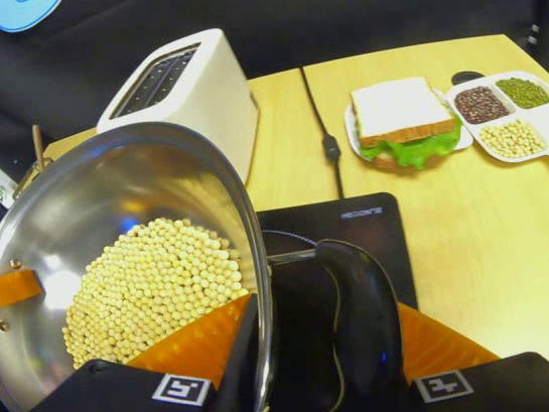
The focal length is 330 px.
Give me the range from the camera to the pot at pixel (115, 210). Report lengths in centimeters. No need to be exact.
23 centimeters.
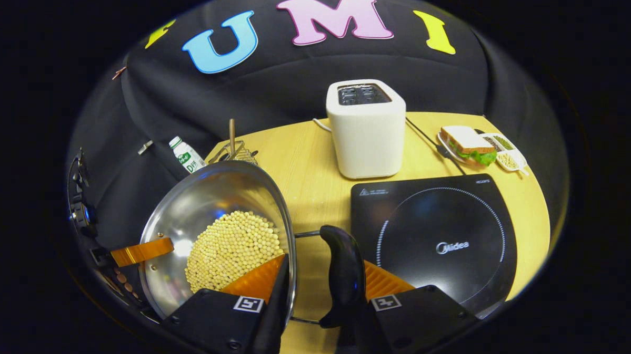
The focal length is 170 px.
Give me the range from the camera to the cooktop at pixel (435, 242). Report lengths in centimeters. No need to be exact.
15 centimeters.
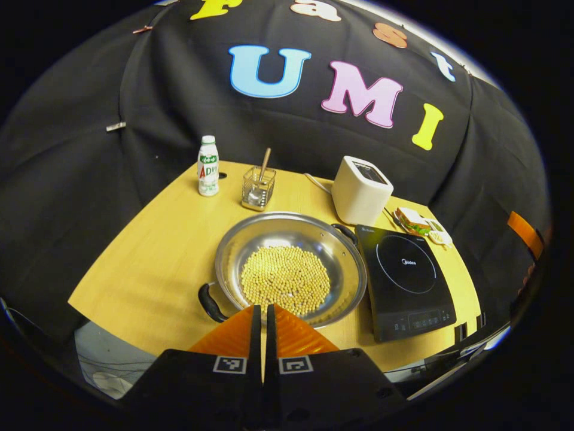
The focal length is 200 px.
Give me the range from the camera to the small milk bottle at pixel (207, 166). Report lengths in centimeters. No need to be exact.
49 centimeters.
